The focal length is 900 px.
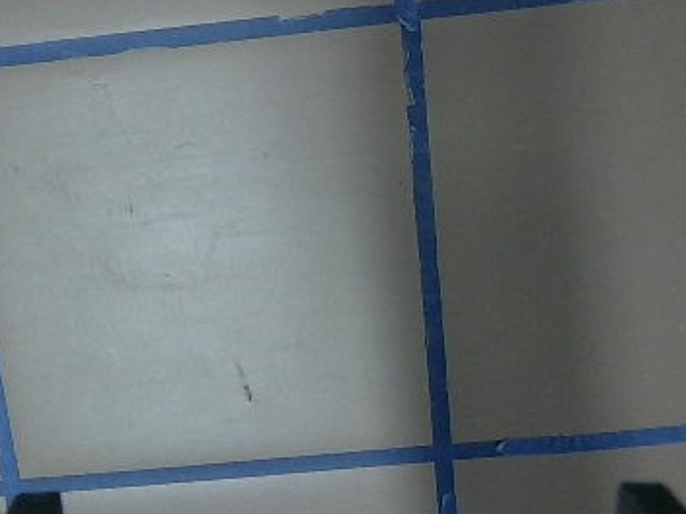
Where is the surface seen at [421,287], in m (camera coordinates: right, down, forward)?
(0.041, 0.015, 0.483)

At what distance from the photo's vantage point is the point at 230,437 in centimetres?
50.3

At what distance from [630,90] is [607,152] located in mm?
33

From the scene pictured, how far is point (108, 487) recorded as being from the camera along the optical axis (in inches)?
20.06

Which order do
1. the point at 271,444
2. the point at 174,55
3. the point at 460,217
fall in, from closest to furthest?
the point at 174,55
the point at 460,217
the point at 271,444

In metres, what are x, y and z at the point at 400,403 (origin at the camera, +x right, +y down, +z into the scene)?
(0.030, 0.079, 0.501)

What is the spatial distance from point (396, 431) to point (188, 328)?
0.127 m

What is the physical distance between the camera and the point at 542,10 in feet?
1.457

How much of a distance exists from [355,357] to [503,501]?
118 millimetres

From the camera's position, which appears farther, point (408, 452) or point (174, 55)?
point (408, 452)

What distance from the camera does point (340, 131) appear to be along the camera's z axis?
457mm

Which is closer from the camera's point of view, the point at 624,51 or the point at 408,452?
the point at 624,51

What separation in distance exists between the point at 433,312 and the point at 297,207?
9.2 cm

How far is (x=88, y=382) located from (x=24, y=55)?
0.179m

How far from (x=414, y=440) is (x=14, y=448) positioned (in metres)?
0.221

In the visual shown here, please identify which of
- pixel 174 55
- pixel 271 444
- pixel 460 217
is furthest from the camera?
pixel 271 444

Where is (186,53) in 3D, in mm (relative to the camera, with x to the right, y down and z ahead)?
(-78, -102, 442)

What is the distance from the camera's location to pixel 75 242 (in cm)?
46.7

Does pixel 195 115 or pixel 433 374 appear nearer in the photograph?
pixel 195 115

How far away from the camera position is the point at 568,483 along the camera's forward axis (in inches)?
20.41

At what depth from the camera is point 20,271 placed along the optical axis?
471 mm

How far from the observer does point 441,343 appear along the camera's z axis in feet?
1.615

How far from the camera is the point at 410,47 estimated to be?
446 millimetres
